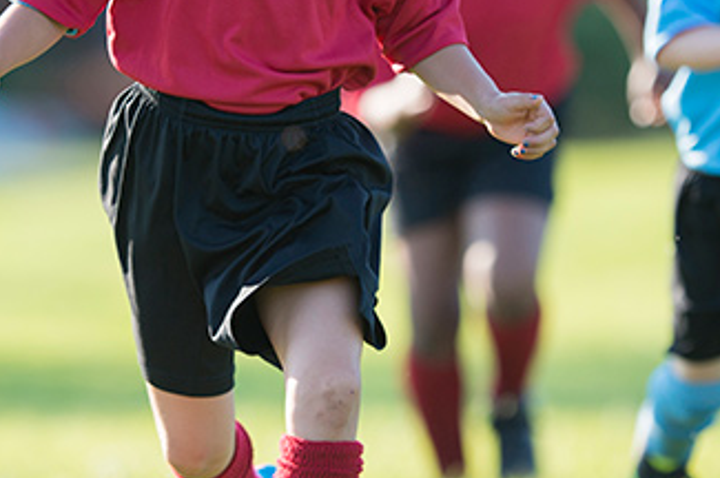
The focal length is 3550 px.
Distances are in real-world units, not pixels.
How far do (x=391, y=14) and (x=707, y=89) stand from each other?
6.01 ft

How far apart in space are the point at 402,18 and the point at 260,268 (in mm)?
887

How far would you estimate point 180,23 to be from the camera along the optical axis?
7674mm

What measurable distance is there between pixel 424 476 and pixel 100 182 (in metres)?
6.07

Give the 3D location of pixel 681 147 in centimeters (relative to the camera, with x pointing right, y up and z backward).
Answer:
(89, 26, -989)

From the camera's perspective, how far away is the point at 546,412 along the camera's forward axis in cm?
1994

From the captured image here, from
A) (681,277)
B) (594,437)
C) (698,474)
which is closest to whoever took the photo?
(681,277)

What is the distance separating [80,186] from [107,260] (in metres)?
12.5

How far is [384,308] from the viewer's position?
31685 mm

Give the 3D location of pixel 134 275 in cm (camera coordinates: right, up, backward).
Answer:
(-50, -8, -788)

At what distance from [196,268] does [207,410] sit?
0.43 m

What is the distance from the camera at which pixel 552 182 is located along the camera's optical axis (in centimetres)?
1377

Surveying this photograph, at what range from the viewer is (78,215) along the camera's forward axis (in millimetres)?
43387

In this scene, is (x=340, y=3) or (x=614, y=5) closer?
(x=340, y=3)

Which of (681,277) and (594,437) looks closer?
(681,277)

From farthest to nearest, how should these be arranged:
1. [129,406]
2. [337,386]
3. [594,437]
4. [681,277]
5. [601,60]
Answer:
1. [601,60]
2. [129,406]
3. [594,437]
4. [681,277]
5. [337,386]

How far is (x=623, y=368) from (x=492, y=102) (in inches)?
660

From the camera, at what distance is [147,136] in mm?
7818

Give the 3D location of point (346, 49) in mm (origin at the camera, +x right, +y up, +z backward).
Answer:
(-29, 418, -7818)

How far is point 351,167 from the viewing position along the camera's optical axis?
25.6ft

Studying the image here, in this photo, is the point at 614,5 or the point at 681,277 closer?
the point at 681,277

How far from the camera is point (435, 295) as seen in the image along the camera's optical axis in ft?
45.8

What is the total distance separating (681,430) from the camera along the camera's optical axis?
32.8 feet
